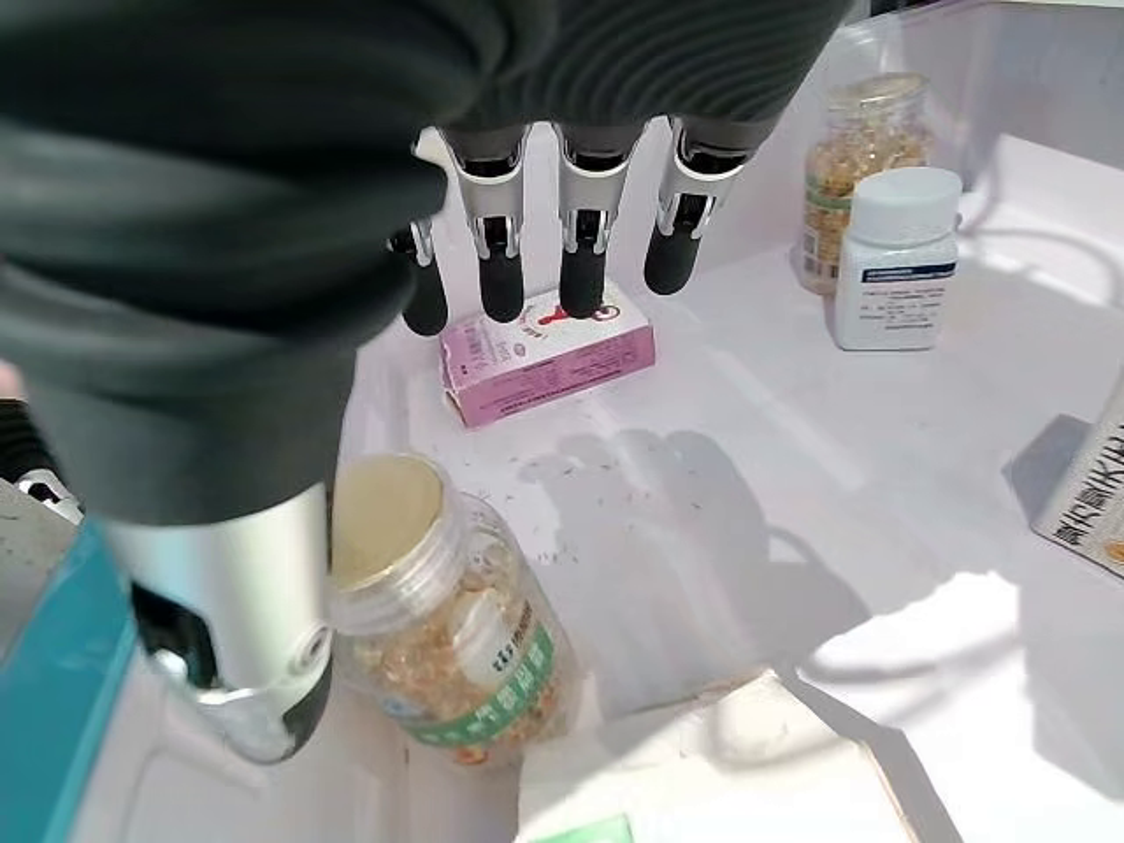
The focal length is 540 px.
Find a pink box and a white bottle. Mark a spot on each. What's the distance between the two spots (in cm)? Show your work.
Pink box: at (547, 359), depth ≈ 26.8 cm
White bottle: at (898, 259), depth ≈ 22.3 cm
Offset in the image plane ≈ 15.0 cm
Depth offset = 26.8 − 22.3 = 4.5 cm
Distance = √(offset in the image plane² + depth offset²) = √(15.0² + 4.5²) = 15.7 cm
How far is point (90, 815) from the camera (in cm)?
7.5
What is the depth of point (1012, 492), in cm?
18.2
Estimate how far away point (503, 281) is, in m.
0.130
